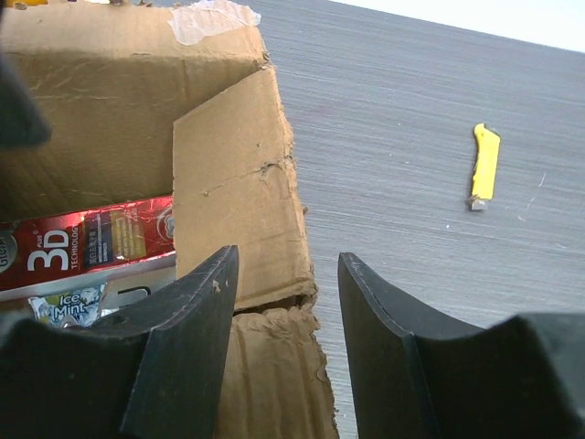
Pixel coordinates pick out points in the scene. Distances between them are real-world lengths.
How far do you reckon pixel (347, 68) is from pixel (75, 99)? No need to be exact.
39 cm

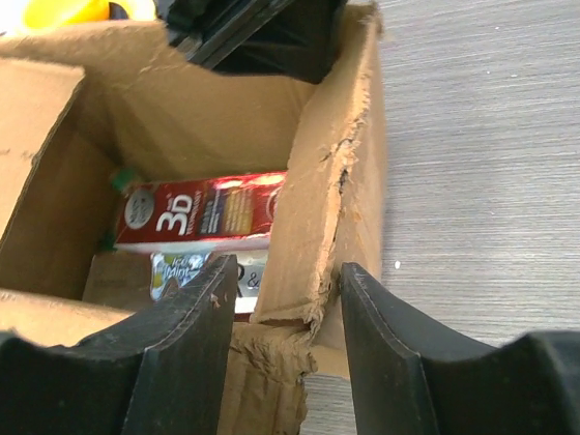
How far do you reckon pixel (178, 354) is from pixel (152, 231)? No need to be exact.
25 cm

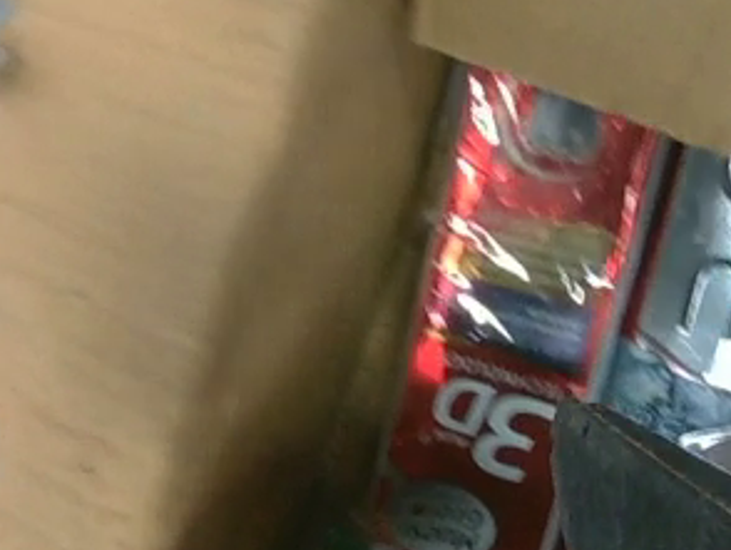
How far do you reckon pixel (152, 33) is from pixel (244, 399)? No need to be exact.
9 cm

